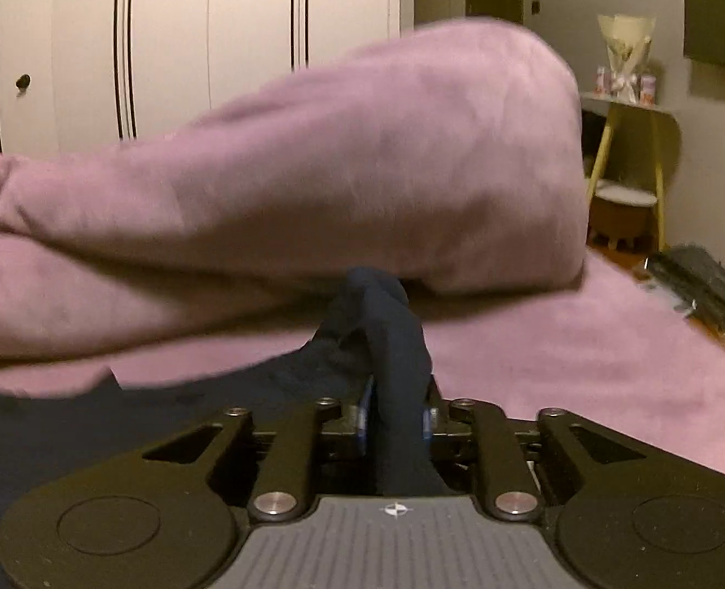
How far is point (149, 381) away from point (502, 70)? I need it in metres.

0.38 meters.

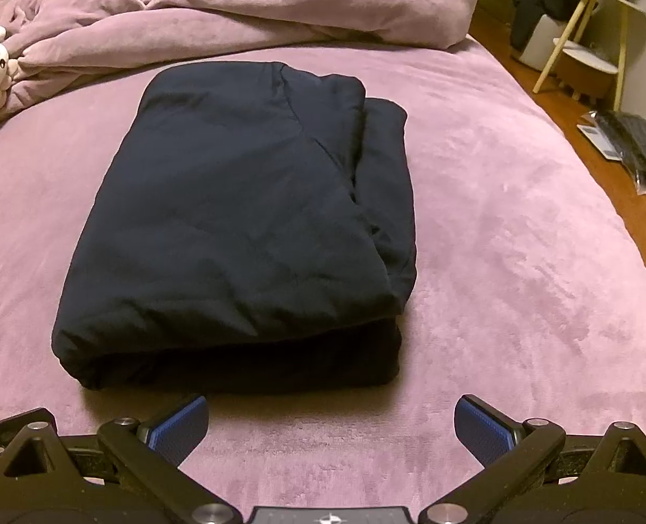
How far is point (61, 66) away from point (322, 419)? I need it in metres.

0.87 meters.

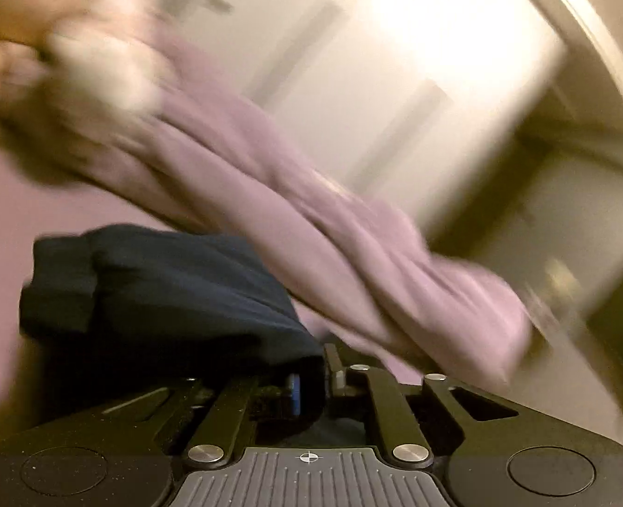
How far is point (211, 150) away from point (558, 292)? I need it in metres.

2.17 meters.

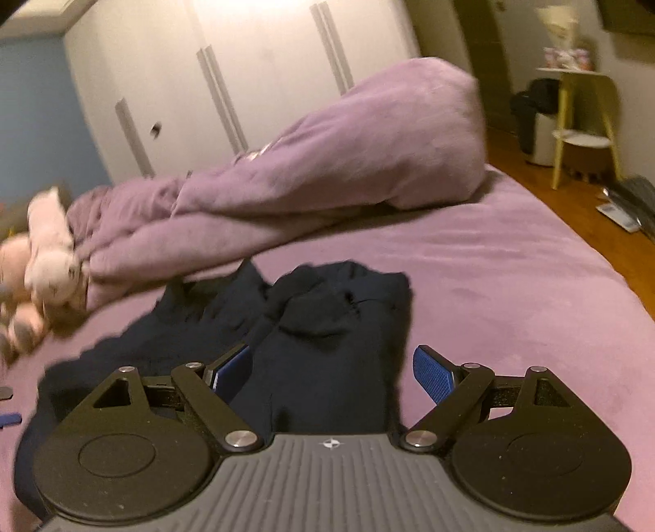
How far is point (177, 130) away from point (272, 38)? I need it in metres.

0.92 meters.

